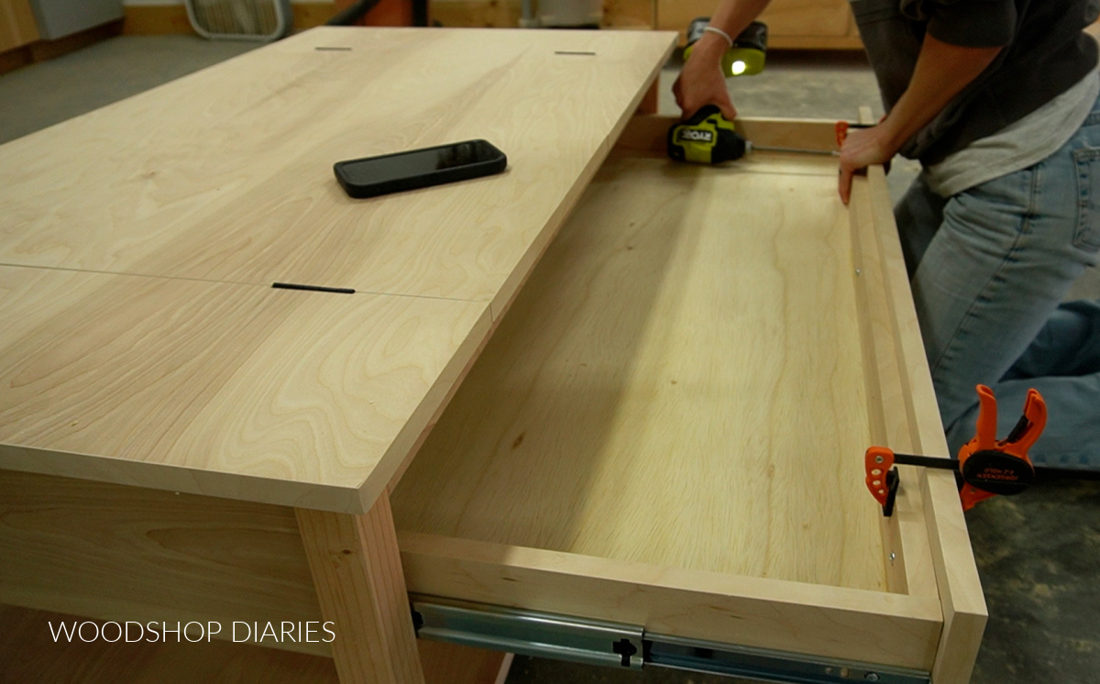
Q1. How far off is the orange clamp at (x=1000, y=454) from the cordless drill at (x=709, y=117)?
A. 0.5 m
B. 1.2 m
C. 0.3 m
D. 0.8 m
A1. D. 0.8 m

Q2. Which is the more faraway one, the cordless drill or the orange clamp at (x=1000, y=454)?
A. the orange clamp
B. the cordless drill
A2. B. the cordless drill

Q3. The black smartphone: less than 1.7 m from camera?
A. Yes
B. No
A3. A. Yes

Q4. please estimate depth for the spot at (x=656, y=244)
A. 0.9 m
B. 1.9 m
C. 1.3 m
A4. C. 1.3 m

